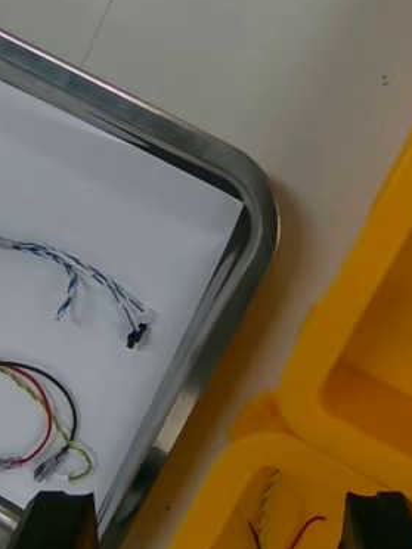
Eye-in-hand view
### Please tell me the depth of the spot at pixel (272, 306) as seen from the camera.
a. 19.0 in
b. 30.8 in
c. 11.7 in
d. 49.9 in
c. 11.7 in

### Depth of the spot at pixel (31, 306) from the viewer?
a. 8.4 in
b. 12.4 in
b. 12.4 in

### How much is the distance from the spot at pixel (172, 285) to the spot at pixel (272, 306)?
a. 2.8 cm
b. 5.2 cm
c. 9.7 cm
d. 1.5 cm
b. 5.2 cm

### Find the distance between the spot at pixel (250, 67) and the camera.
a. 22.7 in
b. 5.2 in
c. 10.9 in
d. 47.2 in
c. 10.9 in

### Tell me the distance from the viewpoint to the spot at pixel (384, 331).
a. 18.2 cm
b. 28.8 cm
b. 28.8 cm

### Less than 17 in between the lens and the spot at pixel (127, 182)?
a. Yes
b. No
a. Yes

